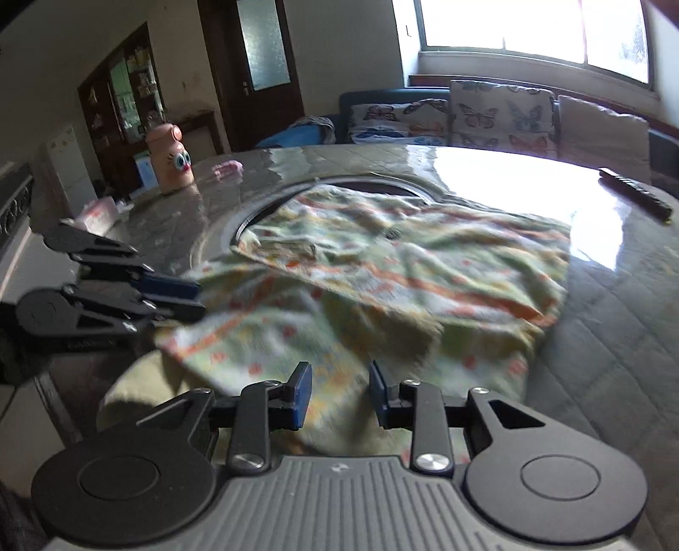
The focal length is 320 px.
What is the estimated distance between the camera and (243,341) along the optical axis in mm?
198

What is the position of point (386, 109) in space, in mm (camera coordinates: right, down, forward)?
(279, -1093, 1623)

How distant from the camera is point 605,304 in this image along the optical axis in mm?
187

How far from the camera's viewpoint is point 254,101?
238.1 centimetres

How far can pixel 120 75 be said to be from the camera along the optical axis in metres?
2.723

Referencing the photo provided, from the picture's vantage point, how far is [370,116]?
167.6 cm

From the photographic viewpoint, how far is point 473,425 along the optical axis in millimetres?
74

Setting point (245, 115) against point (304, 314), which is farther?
point (245, 115)

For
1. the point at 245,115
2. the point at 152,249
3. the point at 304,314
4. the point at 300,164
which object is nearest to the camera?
the point at 304,314

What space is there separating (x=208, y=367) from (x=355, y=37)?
2214mm

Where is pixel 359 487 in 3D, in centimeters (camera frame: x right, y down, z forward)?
(0.4, 3.4, 4.8)

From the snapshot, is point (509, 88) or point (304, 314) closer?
point (304, 314)

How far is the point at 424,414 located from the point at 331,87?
90.67 inches

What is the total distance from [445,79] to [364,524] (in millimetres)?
2312

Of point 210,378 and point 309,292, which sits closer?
point 210,378

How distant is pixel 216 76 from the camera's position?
6.912ft

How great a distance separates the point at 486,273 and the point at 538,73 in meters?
2.528

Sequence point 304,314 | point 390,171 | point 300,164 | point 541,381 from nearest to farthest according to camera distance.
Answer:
1. point 541,381
2. point 304,314
3. point 390,171
4. point 300,164

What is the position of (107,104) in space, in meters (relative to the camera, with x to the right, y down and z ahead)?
(-3.356, -2.742, 2.976)

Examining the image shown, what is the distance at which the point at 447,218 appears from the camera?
31.2cm

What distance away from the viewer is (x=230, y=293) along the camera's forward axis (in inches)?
9.44

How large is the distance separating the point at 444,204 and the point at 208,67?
2.859 meters

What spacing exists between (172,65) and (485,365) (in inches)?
136.09
